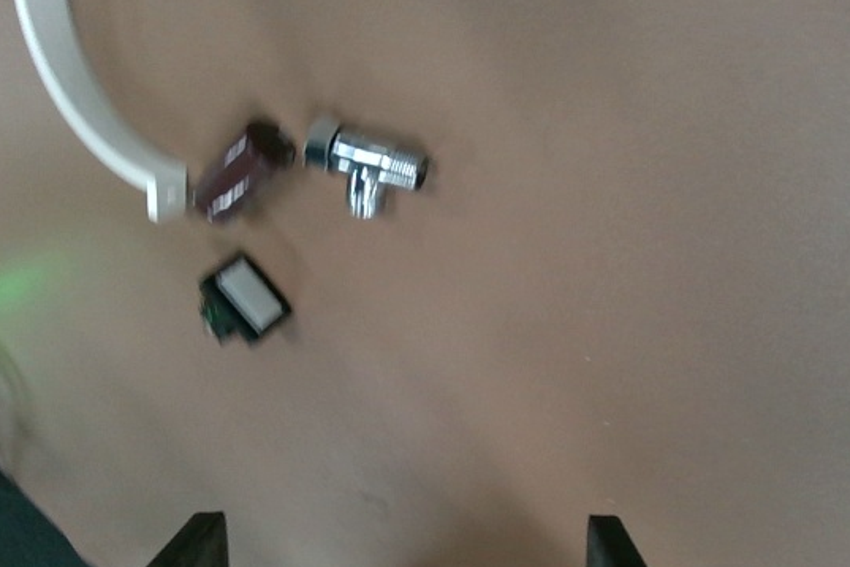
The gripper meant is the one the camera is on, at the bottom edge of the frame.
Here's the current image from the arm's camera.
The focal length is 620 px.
In the wrist image, what vertical offset does the metal fitting at (x=364, y=168) have from the end effector's pointing axis? Roughly is fine. Say it as you would aloud.
Answer:
up by twelve centimetres
Exercise: find the lateral displacement from the fingertips to the metal fitting at (x=364, y=168). Roughly is fine. Say it as you would aloud.
Answer:
left by three centimetres
